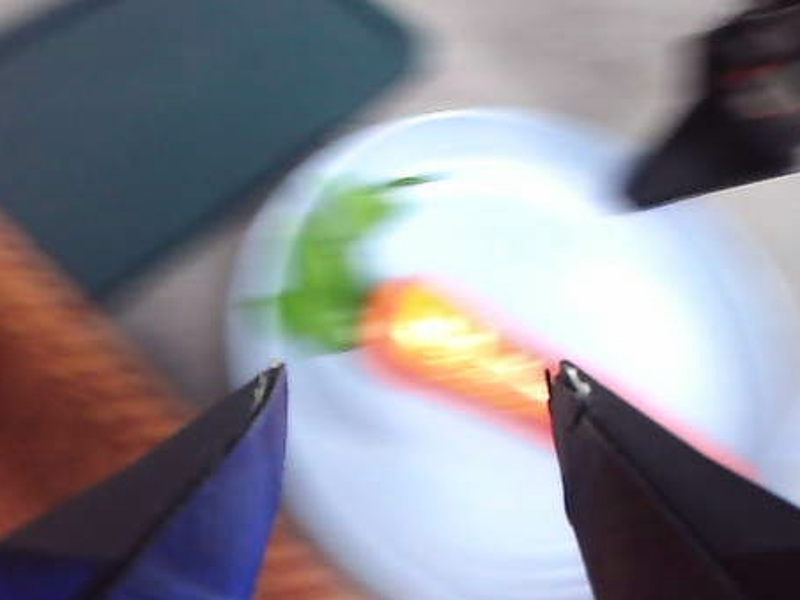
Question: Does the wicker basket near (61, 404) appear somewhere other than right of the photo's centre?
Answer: yes

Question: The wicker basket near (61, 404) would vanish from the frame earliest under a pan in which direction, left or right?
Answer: right

